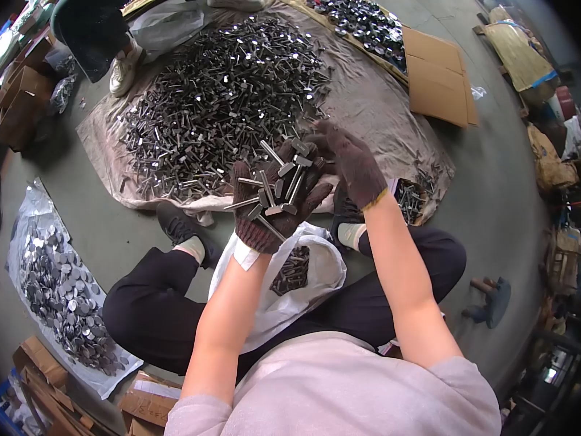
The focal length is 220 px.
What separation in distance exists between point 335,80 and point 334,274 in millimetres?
677

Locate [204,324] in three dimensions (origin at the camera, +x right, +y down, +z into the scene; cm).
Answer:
(-12.6, 15.7, 28.6)

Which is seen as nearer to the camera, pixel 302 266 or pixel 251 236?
pixel 251 236

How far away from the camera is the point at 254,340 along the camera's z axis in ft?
1.179

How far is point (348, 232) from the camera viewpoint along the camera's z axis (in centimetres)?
60.7

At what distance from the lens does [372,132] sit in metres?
0.740

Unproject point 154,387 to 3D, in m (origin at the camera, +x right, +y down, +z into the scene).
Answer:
(-0.513, 0.651, 0.545)

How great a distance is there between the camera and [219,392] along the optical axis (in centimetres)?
20.0

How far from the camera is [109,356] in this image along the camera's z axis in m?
0.582

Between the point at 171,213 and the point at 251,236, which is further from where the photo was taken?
the point at 171,213

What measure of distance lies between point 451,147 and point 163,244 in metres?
1.216

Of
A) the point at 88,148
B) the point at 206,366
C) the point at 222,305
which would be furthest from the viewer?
the point at 88,148

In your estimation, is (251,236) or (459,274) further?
(459,274)

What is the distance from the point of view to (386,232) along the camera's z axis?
29.7cm

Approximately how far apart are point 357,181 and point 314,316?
11.97 inches

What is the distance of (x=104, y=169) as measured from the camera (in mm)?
564

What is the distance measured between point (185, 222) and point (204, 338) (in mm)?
375

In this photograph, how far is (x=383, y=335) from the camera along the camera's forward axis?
454mm

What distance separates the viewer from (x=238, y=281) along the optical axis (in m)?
0.302

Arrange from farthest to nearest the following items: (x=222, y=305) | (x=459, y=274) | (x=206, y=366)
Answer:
1. (x=459, y=274)
2. (x=222, y=305)
3. (x=206, y=366)

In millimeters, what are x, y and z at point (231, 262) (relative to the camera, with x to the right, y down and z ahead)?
(-87, 67, 321)

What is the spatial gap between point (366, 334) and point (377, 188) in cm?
35.0

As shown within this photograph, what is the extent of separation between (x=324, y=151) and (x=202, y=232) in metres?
0.432
